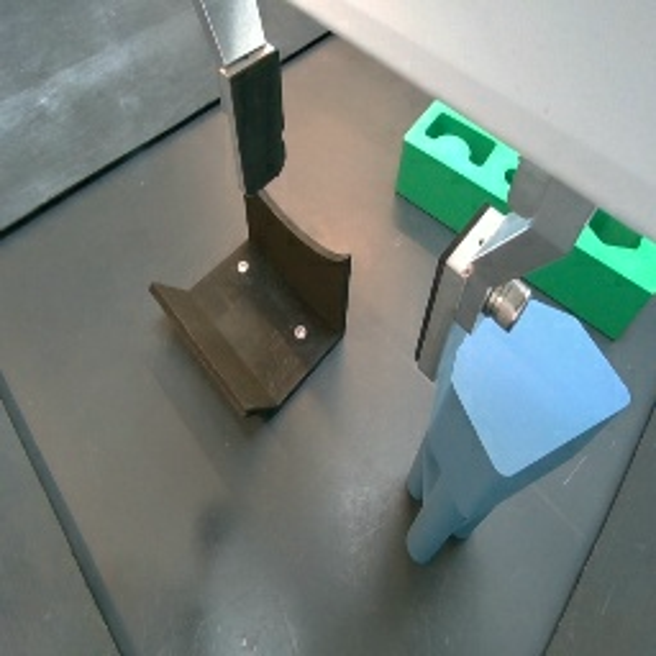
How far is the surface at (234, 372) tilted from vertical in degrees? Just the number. 40
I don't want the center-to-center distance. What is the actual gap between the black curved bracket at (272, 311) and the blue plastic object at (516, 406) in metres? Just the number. 0.095
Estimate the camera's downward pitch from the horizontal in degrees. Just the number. 55
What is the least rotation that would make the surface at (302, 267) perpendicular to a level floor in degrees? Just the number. 1
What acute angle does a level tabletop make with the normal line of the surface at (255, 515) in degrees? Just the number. 90
